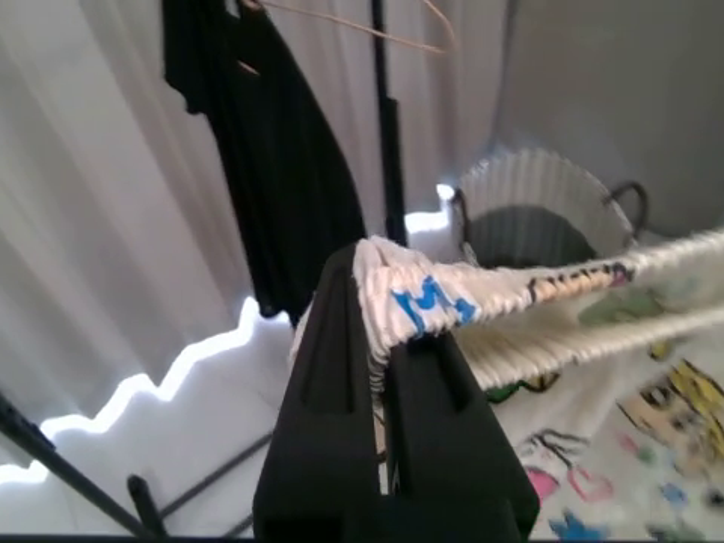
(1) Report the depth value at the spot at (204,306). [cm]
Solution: 139cm, roughly.
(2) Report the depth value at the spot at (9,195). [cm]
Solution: 95cm, roughly.
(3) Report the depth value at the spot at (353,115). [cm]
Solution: 142cm, roughly.
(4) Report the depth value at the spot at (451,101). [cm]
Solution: 163cm, roughly.
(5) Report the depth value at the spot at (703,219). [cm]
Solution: 144cm, roughly.
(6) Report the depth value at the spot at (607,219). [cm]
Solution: 101cm, roughly.
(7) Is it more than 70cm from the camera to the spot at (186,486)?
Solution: yes
